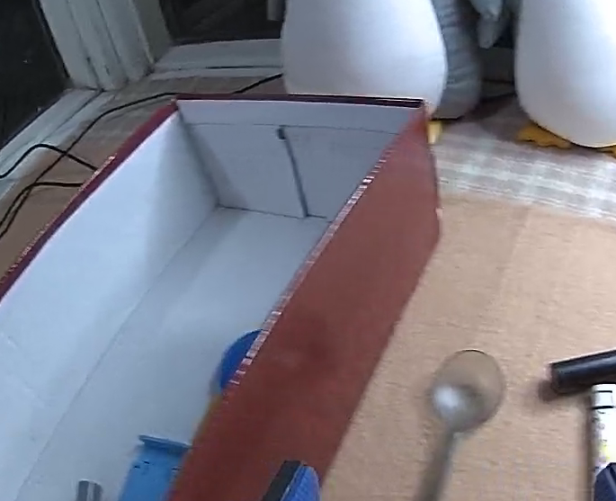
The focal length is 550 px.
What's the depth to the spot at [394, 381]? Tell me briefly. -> Maybe 29.0 cm.
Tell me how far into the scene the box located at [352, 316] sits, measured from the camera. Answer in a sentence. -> It's roughly 26.0 cm from the lens.
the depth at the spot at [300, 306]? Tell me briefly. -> Estimated at 21.8 cm.
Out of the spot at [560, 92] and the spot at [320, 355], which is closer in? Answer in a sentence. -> It's the spot at [320, 355].
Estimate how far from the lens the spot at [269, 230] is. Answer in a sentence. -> It's about 40.9 cm away.
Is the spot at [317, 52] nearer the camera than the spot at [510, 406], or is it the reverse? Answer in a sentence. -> Pretty sure it's the spot at [510, 406].
